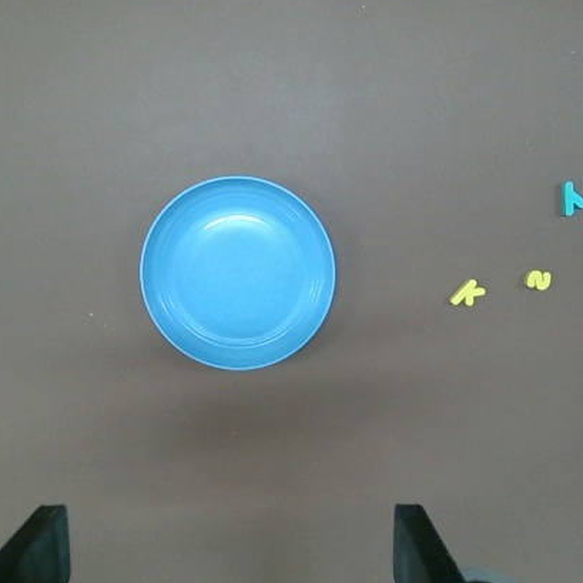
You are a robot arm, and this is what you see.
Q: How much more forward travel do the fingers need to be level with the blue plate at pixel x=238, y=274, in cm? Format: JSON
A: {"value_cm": 41.9}
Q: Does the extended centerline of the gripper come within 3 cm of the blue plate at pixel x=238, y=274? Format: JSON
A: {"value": false}
